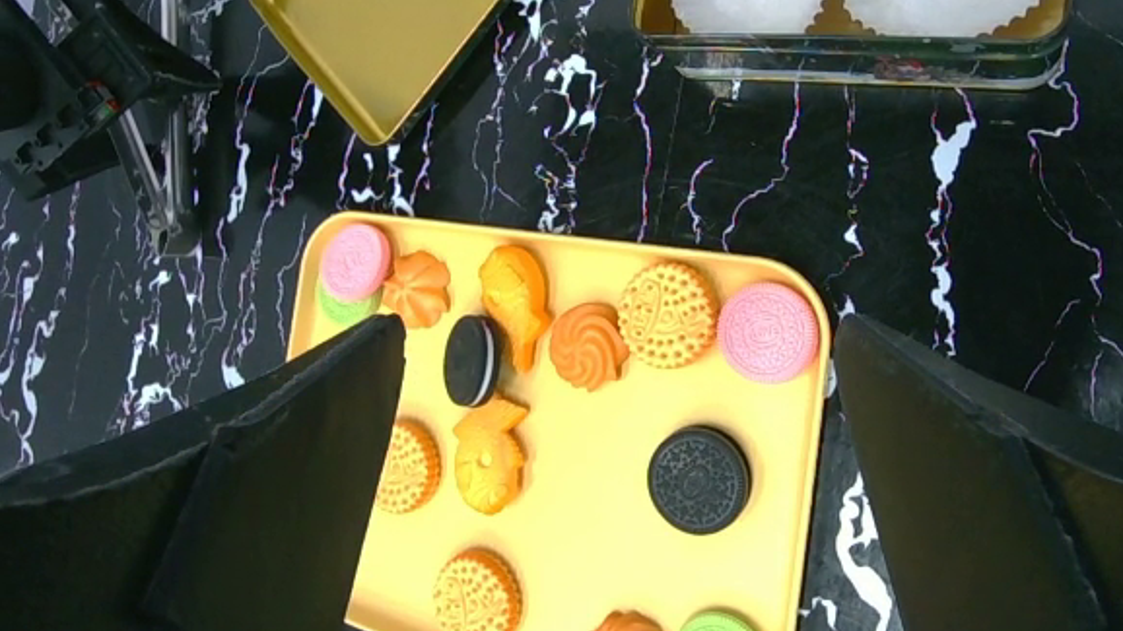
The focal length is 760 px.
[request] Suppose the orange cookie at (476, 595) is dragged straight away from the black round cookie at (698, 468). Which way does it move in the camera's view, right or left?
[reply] left
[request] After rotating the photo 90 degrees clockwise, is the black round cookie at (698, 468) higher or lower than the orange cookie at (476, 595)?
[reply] lower
